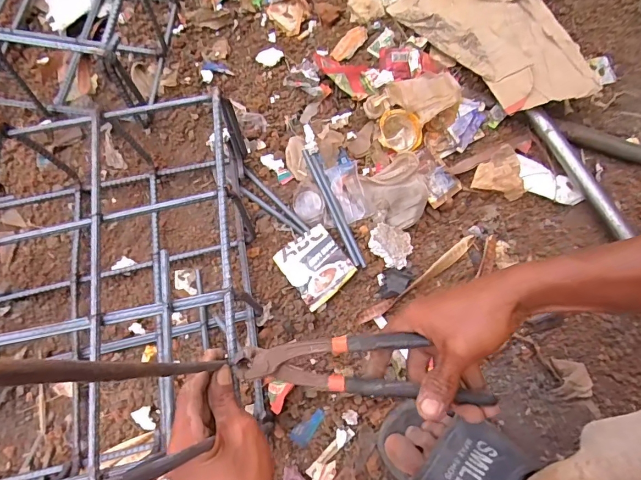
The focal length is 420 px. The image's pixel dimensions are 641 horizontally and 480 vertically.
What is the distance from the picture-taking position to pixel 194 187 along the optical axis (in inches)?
25.05

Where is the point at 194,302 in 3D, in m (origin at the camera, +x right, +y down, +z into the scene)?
(-0.124, 0.062, 0.416)

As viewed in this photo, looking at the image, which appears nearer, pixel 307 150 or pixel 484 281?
pixel 484 281

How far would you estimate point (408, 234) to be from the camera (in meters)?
0.58

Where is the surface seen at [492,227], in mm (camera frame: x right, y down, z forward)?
(242, -18, 592)

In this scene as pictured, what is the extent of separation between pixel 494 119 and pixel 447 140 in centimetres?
8.5

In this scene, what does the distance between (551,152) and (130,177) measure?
624 millimetres

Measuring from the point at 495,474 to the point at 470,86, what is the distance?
547 millimetres

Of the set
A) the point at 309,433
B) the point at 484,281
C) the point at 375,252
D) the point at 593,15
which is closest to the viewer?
the point at 484,281

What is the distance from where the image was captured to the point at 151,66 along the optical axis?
67.6cm

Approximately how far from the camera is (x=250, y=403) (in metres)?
0.53

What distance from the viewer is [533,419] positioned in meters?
0.52

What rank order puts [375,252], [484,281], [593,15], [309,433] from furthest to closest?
[593,15]
[375,252]
[309,433]
[484,281]

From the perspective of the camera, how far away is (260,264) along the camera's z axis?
589mm

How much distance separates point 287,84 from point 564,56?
420 millimetres

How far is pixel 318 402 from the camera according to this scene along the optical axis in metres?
0.54

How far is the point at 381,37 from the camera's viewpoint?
2.333 feet

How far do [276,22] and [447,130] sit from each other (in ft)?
1.15

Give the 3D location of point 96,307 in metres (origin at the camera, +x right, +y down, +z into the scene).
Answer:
(-0.215, 0.065, 0.405)

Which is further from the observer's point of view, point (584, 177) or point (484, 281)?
point (584, 177)

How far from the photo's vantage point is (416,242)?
1.978 ft

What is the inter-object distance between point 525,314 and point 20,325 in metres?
0.62

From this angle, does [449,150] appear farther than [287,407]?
Yes
